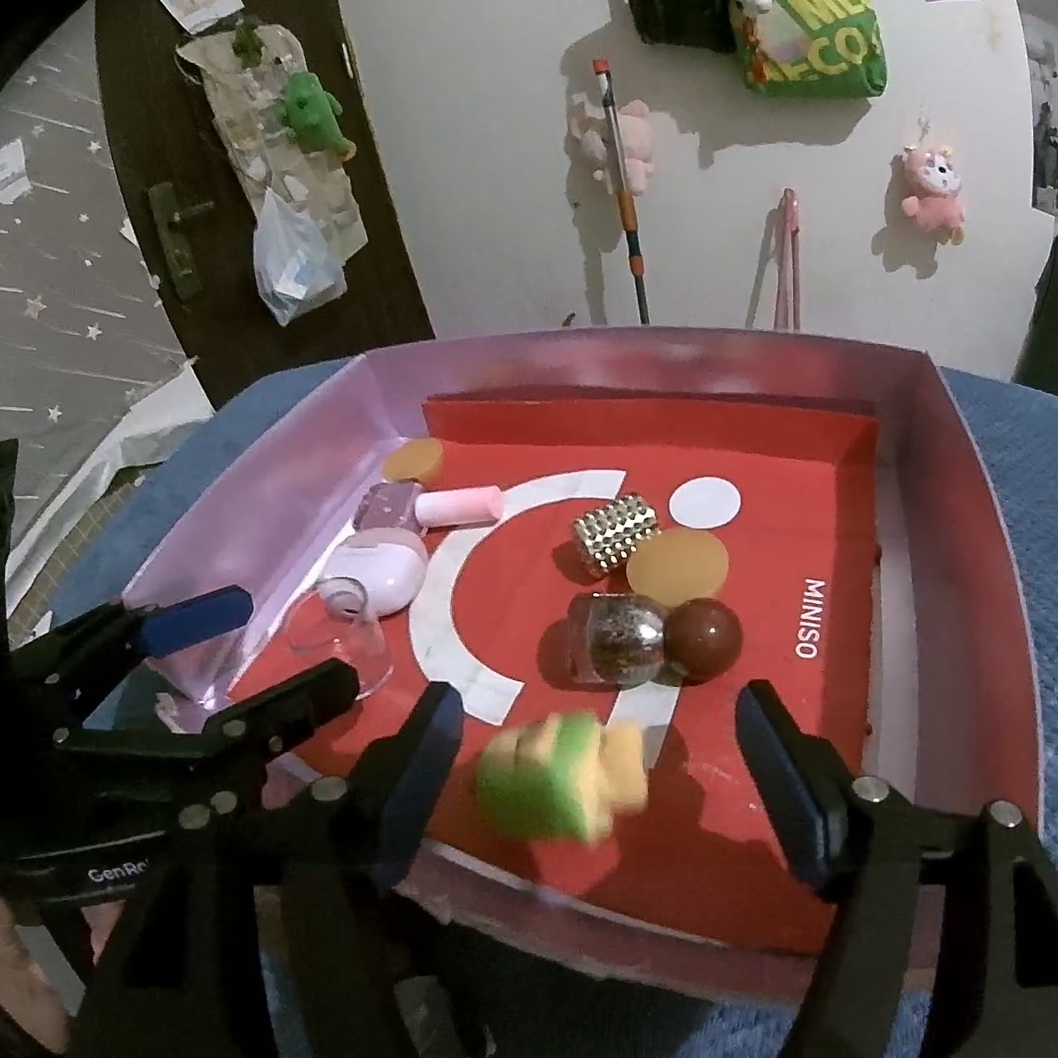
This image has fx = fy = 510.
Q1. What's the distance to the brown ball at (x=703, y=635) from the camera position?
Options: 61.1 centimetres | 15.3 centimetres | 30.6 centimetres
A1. 15.3 centimetres

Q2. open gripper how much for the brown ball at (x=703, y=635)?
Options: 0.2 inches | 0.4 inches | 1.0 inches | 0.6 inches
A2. 1.0 inches

